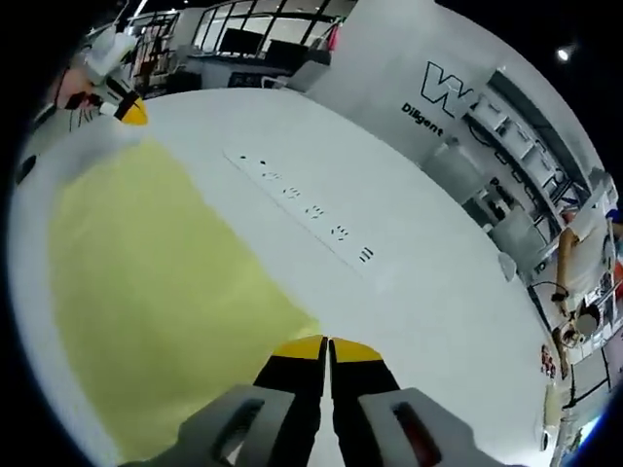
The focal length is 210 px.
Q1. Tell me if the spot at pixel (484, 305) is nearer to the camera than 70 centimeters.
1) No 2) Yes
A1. 2)

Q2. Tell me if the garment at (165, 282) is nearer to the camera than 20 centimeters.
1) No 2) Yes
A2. 2)

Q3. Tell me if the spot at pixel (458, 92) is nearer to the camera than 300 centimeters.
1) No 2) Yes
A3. 2)

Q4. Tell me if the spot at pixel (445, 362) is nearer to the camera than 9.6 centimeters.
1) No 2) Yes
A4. 1)

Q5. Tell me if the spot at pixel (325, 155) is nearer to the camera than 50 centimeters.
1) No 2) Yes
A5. 2)

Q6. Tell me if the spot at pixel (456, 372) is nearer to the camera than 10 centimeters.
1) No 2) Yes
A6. 1)

